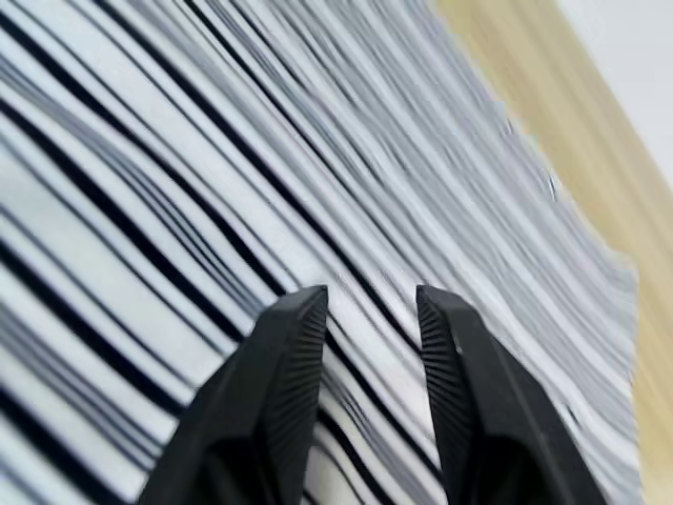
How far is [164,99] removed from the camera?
11.2cm

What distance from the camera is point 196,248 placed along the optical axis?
0.104m

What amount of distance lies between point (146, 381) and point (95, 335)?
0.019 meters

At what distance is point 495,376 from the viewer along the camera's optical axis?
0.198ft

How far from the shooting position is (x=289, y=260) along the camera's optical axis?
0.389 ft

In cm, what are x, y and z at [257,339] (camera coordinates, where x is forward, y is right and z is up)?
(6.8, -1.8, -1.5)

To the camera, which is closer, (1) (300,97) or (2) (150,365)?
(2) (150,365)

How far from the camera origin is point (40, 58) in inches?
3.75

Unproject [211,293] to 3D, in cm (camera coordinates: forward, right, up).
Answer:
(10.3, -4.1, -0.7)

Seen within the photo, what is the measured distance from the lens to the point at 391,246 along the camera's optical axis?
145 millimetres

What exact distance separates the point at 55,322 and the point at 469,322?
105mm

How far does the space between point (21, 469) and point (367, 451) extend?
9.7 centimetres

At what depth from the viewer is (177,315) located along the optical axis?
97 mm

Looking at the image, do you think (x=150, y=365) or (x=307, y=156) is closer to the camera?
(x=150, y=365)

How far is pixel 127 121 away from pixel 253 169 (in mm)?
42

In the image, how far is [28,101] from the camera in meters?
0.091

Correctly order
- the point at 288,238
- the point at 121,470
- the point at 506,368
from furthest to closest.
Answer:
the point at 288,238 → the point at 121,470 → the point at 506,368

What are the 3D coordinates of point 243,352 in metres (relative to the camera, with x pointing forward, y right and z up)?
(0.065, -0.020, -0.017)

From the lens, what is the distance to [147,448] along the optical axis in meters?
0.088

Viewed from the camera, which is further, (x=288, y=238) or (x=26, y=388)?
(x=288, y=238)

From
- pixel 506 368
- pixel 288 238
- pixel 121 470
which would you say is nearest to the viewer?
pixel 506 368

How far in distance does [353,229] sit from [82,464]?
0.373ft

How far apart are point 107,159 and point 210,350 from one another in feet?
0.219
